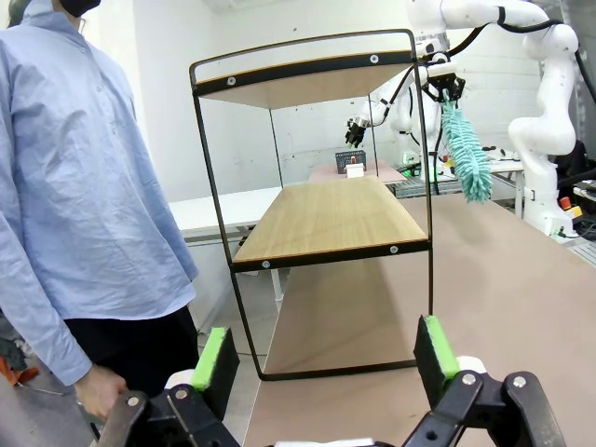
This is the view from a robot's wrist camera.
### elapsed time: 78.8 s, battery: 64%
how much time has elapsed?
78.8 seconds have elapsed.

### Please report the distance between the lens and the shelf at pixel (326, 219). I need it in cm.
about 42.9 centimetres

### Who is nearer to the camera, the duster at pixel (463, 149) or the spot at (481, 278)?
the spot at (481, 278)

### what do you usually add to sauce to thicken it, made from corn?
cornstarch

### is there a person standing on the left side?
yes, there is

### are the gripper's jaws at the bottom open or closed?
the jaws are open, with a wide gap between them.

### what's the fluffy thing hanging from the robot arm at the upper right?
a teal duster

